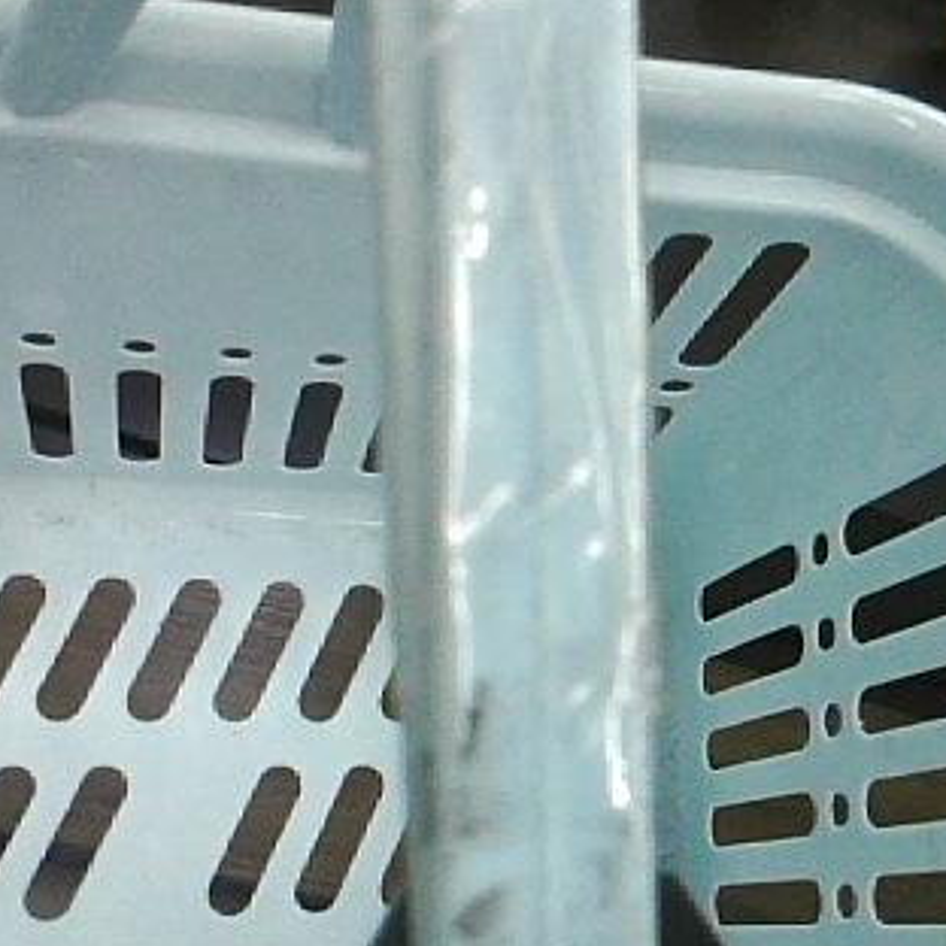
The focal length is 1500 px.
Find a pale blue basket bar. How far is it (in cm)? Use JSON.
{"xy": [516, 547], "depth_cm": 8.0}
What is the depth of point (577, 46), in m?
0.083
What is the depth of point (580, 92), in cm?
8.3
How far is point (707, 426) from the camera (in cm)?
28.8
